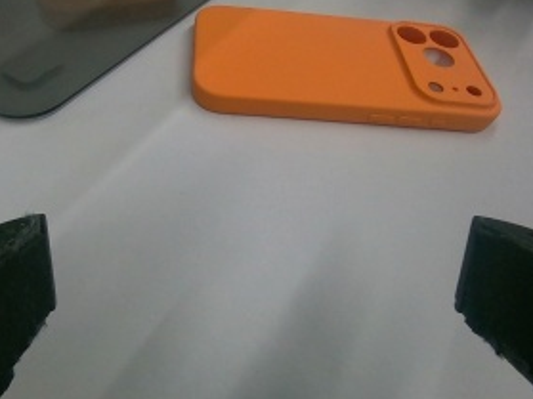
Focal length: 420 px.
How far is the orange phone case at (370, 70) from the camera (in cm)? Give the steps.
Actual size ~ 14.9 cm
Endpoints: (195, 57), (488, 79)
Size in the image = sqrt((488 - 195)**2 + (79 - 57)**2) = 294 px
Distance = focal length * actual size / size in the image = 420 * 14.9 / 294 = 21.3 cm
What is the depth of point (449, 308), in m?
0.152
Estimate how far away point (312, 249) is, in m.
0.160
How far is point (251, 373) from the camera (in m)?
0.132
